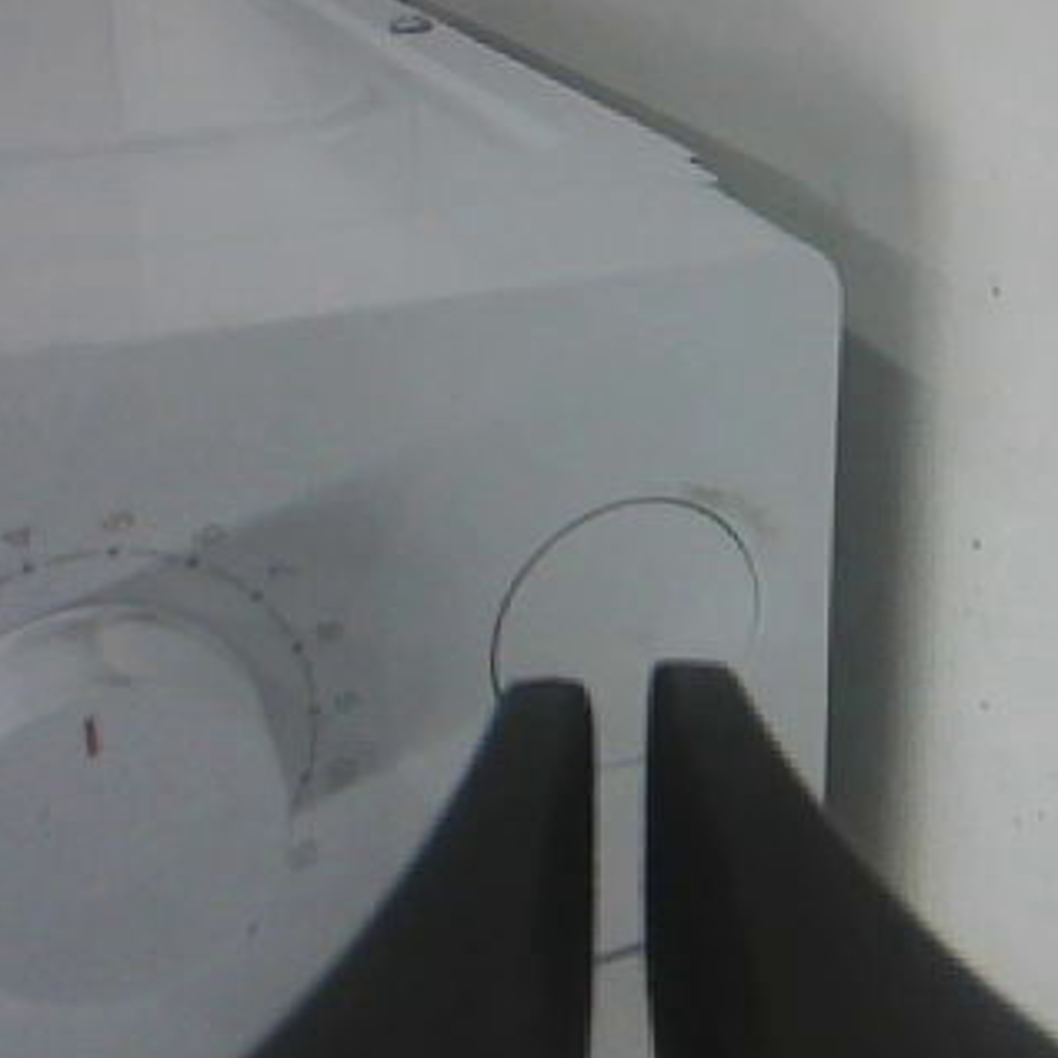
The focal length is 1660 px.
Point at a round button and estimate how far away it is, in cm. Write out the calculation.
Location: (98, 819)
Endpoints: (101, 605), (101, 999)
Size in the image = 999 - 605 = 394 px
True size ~ 4.0 cm
Depth = focal length * true size / size in the image = 1660 * 4.0 / 394 = 16.9 cm
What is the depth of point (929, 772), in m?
0.215
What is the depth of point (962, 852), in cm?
21.0
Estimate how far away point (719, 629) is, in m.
0.203
